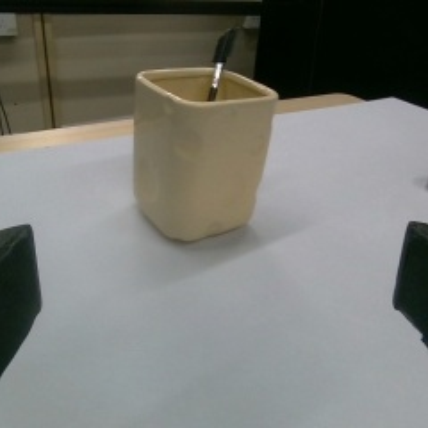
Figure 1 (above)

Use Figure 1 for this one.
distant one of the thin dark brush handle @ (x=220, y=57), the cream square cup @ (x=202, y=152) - the thin dark brush handle
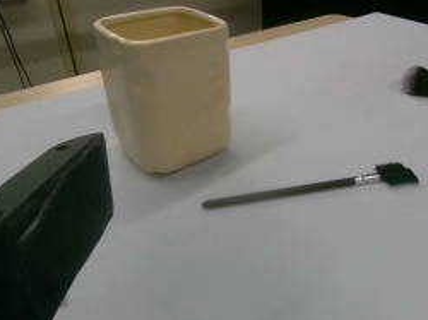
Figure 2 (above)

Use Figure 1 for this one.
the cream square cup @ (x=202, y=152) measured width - 9.6 centimeters
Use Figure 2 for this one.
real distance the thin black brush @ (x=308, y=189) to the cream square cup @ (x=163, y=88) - 12.7 centimeters
